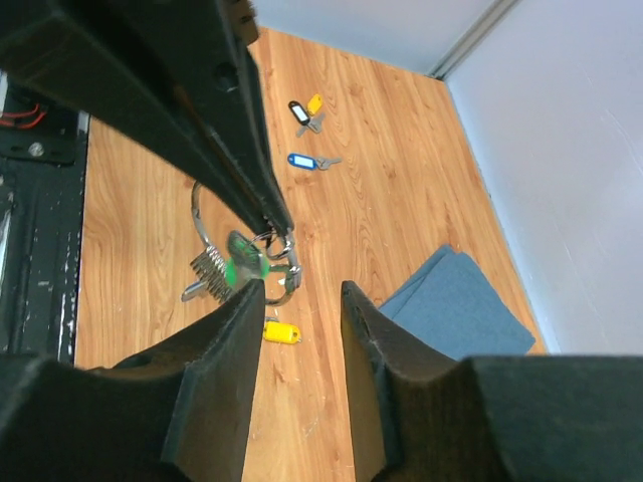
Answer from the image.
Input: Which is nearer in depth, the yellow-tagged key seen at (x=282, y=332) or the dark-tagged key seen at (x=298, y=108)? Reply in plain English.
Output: The closer one is the yellow-tagged key.
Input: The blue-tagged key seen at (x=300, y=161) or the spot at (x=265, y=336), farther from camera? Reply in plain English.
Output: It would be the blue-tagged key seen at (x=300, y=161).
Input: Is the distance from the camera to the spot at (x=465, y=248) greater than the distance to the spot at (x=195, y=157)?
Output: yes
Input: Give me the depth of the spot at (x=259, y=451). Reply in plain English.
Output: Maybe 16.0 in.
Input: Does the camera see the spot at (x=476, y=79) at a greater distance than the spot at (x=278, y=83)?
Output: yes
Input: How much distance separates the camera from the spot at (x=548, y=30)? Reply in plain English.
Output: Roughly 28.7 in.
